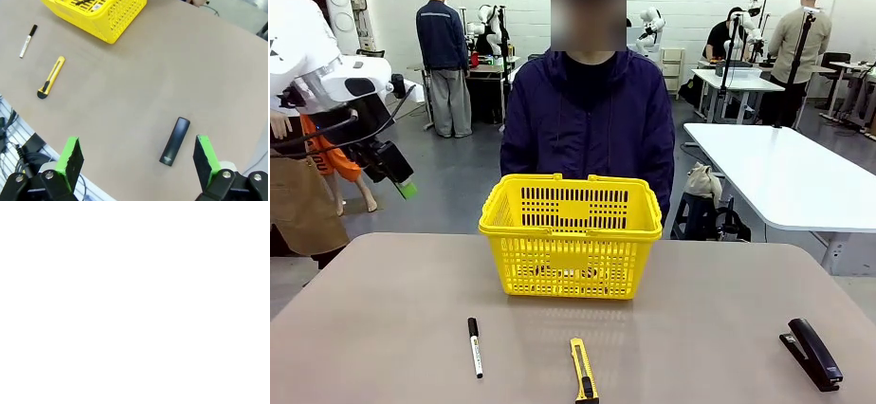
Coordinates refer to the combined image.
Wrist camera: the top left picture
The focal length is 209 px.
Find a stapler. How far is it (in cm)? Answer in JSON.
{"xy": [175, 141], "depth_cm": 44.1}
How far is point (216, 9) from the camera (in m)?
1.729
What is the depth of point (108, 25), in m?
0.511
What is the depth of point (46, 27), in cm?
69.3
